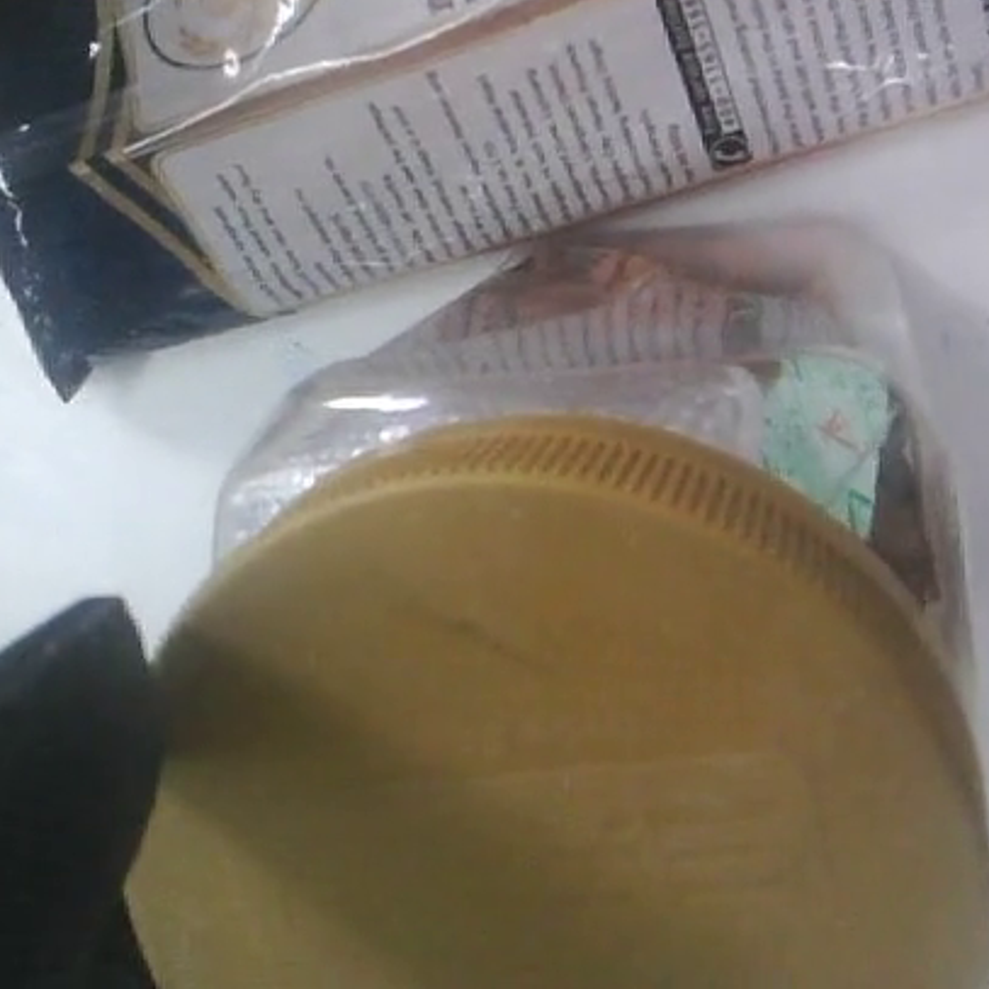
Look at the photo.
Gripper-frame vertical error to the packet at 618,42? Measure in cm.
The TCP, moving up or down in the tool frame to center on the packet at 618,42, needs to go 5 centimeters up.
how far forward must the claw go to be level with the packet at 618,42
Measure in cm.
Moving straight along its axis, the tool tip reaches the level of the packet at 618,42 after 14 centimeters.
